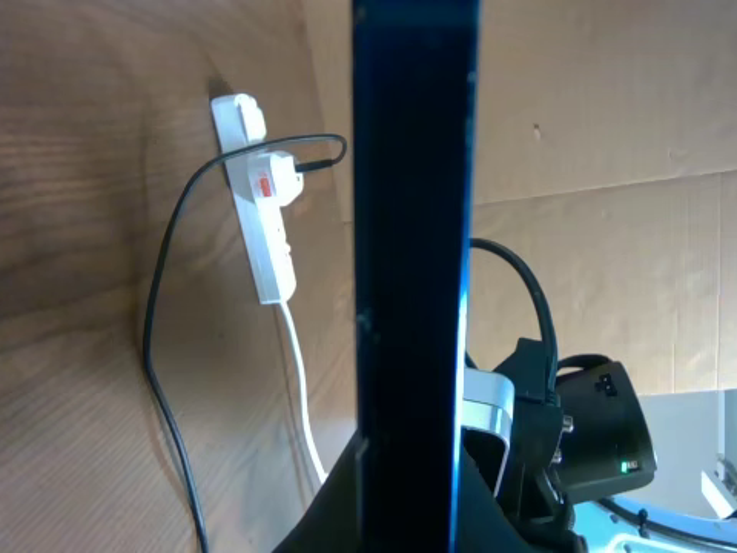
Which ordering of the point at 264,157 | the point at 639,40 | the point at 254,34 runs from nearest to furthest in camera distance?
the point at 264,157, the point at 254,34, the point at 639,40

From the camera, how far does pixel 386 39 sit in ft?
0.154

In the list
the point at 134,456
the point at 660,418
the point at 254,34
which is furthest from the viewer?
the point at 660,418

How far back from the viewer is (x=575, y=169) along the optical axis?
805 millimetres

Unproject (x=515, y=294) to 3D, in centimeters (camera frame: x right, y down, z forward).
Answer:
(26.6, 3.2, 88.6)

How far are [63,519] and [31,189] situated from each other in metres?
0.166

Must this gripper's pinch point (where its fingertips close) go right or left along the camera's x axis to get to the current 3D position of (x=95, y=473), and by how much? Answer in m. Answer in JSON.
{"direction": "left", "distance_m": 0.155}

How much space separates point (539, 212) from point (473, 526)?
840 millimetres

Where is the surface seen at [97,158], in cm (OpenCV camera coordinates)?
(-16.4, -7.1, 31.5)

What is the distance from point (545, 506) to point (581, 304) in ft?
2.356

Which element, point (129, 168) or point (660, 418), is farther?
point (660, 418)

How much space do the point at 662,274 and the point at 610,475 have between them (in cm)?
72.8

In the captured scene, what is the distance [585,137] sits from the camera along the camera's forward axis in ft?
2.579

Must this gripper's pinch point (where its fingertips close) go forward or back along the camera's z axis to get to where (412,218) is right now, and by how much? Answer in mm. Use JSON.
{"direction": "back", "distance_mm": 43}

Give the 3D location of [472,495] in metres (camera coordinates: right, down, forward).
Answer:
(0.014, 0.030, 0.067)

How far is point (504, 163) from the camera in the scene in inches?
32.46

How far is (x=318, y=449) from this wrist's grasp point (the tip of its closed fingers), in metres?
0.581

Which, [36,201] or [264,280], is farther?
[264,280]

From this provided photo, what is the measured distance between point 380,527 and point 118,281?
304mm

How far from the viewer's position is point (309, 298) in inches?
27.02

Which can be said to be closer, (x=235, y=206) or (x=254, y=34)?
(x=235, y=206)

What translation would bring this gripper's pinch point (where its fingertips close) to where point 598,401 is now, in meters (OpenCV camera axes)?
(0.106, 0.028, 0.142)

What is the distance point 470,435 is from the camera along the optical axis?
0.490 feet

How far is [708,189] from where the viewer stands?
77.2cm

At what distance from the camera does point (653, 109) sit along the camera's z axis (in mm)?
753

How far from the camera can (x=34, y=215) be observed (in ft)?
0.870

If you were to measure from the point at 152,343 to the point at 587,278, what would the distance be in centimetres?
74.1
